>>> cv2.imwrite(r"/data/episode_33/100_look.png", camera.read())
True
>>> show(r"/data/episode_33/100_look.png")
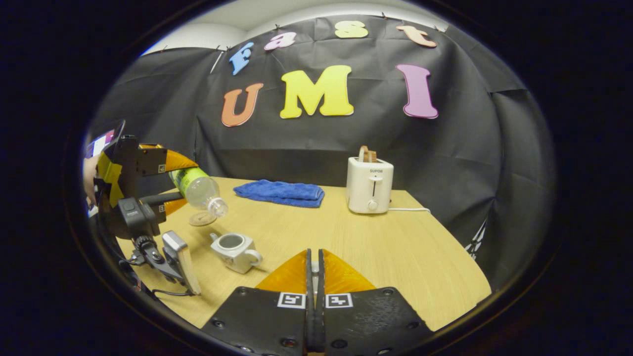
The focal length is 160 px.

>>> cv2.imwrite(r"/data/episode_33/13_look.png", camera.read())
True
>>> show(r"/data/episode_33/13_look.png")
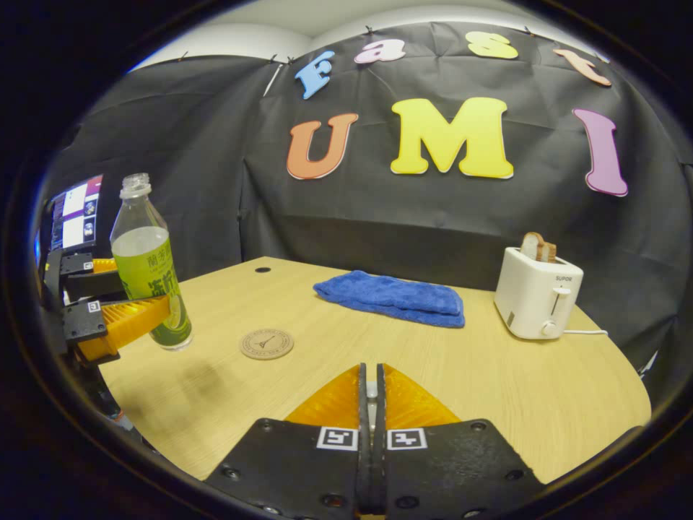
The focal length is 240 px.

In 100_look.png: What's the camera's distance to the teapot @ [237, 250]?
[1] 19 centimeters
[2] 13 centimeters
1
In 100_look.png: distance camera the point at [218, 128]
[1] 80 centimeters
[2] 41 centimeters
1
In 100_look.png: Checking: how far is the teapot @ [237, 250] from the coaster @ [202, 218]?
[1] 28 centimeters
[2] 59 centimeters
1
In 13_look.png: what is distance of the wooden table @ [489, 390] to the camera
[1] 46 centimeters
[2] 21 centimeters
2
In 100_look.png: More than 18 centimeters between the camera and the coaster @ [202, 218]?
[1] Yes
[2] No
1
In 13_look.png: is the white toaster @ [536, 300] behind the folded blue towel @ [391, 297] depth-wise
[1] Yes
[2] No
2
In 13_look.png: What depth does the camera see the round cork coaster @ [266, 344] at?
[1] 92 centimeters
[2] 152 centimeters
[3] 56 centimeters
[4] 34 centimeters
4
